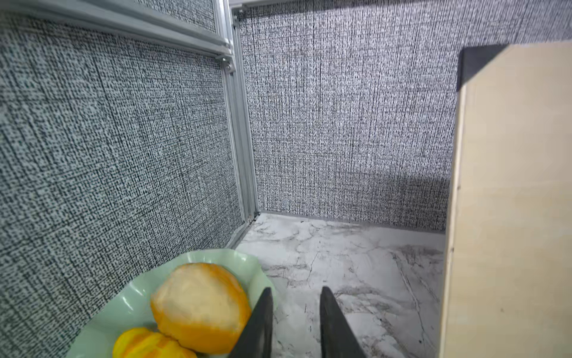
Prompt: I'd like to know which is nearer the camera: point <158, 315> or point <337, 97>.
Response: Point <158, 315>.

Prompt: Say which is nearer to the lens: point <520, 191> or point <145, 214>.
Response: Point <520, 191>.

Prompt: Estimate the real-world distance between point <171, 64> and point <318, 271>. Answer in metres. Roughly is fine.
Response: About 0.43 meters.

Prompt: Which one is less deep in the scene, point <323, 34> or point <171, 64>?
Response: Point <171, 64>.

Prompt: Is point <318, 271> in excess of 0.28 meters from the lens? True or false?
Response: True.

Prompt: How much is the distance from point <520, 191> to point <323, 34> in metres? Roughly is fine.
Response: About 0.41 meters.

